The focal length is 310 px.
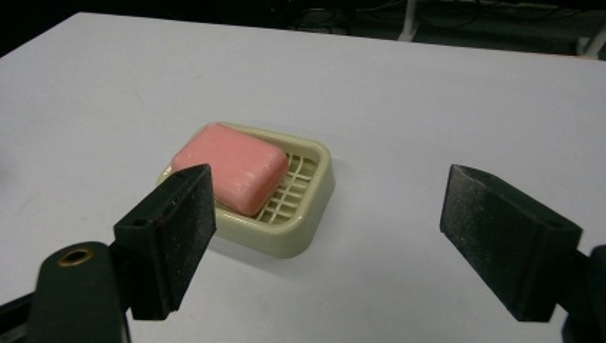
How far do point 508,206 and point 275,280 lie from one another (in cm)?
16.4

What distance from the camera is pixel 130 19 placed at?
51.1 centimetres

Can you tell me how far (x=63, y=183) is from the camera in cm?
29.5

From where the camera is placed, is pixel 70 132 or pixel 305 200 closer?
pixel 305 200

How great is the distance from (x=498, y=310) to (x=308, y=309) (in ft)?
0.37

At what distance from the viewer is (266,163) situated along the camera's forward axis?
218 millimetres

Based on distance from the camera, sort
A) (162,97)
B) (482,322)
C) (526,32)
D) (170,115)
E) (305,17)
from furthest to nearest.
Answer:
(305,17)
(526,32)
(162,97)
(170,115)
(482,322)

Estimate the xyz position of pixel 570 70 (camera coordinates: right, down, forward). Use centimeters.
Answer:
(26.1, -9.8, 30.0)

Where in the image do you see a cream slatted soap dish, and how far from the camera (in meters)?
(310, 205), 0.207 meters

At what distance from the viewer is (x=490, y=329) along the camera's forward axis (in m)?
0.17

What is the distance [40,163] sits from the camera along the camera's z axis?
1.047 feet

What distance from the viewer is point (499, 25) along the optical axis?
4.964 feet

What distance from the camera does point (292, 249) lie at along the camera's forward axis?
0.21m

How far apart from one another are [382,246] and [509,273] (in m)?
0.14

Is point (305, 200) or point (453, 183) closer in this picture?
point (453, 183)

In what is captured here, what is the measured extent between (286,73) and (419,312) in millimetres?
277

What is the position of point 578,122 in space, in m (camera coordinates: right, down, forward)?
(0.232, -0.041, 0.259)

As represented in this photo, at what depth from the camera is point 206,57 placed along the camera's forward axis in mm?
405
